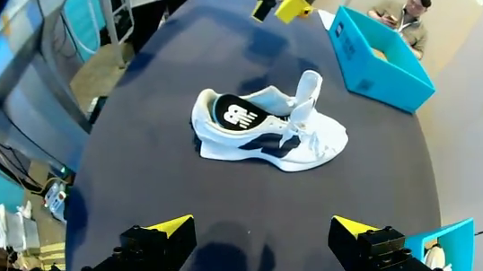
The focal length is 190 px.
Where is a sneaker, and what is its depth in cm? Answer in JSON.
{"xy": [268, 128], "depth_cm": 27.1}
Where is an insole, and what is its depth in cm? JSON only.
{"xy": [233, 114], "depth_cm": 28.6}
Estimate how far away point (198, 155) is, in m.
0.336
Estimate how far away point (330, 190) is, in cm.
34.9
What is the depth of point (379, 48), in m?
0.650
